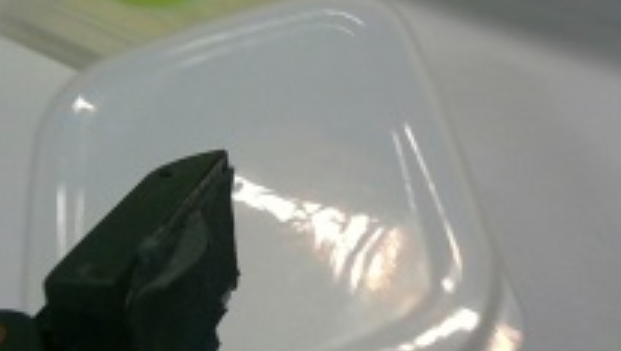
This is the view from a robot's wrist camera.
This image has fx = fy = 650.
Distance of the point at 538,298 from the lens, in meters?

Roughly 0.199 meters

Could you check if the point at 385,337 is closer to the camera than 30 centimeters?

Yes

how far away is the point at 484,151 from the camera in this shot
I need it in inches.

Roughly 9.0 inches

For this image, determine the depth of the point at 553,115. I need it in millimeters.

Roughly 229 millimeters

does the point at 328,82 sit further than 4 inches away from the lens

Yes

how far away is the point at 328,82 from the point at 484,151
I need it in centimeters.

Roughly 7.9 centimeters

